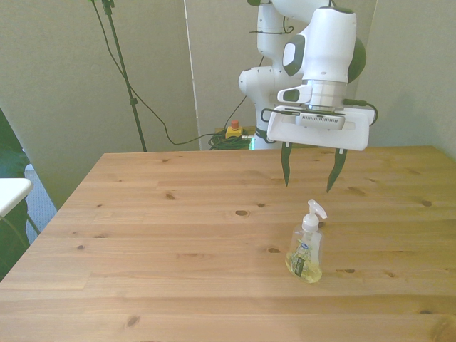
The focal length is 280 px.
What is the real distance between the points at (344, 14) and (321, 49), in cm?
6.5
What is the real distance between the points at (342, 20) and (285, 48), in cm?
14.1
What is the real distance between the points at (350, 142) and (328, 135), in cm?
4.2
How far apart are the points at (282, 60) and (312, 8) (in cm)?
17.9
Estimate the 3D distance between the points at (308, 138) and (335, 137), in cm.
5.1
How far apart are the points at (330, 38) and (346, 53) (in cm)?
4.0
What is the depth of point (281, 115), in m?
0.565
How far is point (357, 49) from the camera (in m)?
0.582
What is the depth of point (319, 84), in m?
0.508
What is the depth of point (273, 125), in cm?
57.4
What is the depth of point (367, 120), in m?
0.525
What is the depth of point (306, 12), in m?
0.685
